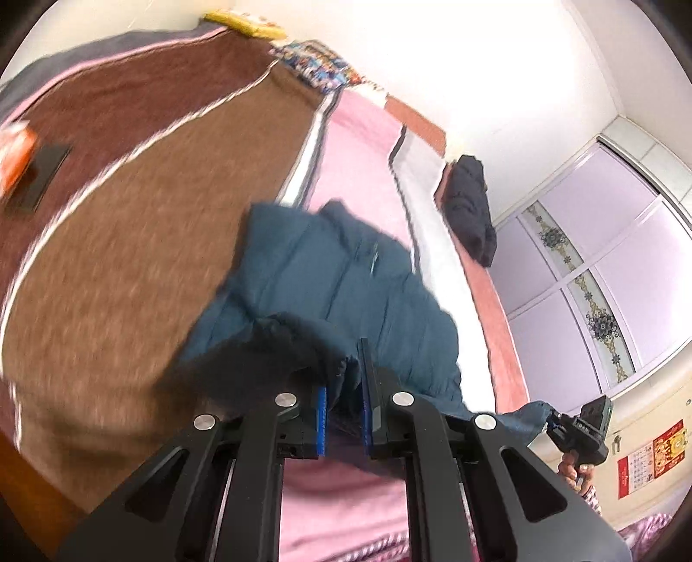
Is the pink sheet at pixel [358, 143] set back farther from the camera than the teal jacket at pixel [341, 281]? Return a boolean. True
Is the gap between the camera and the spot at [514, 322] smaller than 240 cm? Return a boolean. True
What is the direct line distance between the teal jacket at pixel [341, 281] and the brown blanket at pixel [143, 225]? 28.8 cm.
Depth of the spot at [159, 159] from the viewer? 33.4 cm.
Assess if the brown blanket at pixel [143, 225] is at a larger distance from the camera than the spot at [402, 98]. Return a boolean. False
